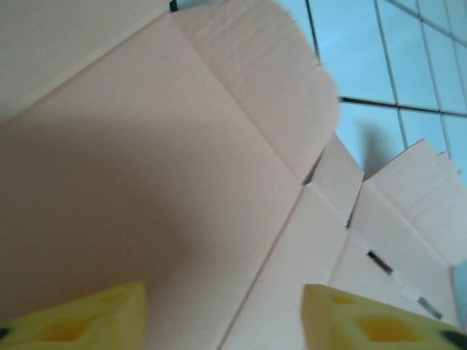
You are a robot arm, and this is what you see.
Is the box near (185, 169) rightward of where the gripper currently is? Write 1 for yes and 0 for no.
0
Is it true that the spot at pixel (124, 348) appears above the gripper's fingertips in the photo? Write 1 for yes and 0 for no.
0.
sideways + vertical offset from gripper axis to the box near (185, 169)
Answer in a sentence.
It's 1.4 cm to the left and 2.5 cm up in the gripper's frame.
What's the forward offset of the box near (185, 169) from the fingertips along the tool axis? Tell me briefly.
Roughly 4.2 cm ahead of the tips.
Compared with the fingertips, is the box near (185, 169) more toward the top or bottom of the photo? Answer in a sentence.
The box near (185, 169) is closer to the top edge than the fingertips.
